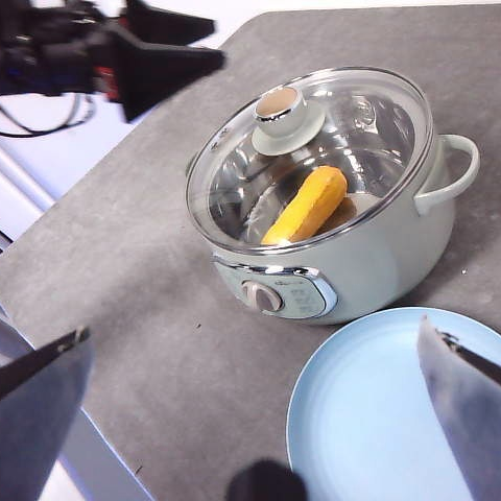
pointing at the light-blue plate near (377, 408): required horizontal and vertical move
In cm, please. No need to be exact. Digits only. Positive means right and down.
10, 20
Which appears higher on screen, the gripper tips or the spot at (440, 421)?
the gripper tips
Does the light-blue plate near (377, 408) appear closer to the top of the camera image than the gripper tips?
no
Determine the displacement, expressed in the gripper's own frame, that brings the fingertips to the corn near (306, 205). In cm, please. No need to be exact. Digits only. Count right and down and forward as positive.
5, 6, 34
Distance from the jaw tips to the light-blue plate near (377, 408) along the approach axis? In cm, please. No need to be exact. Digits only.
20
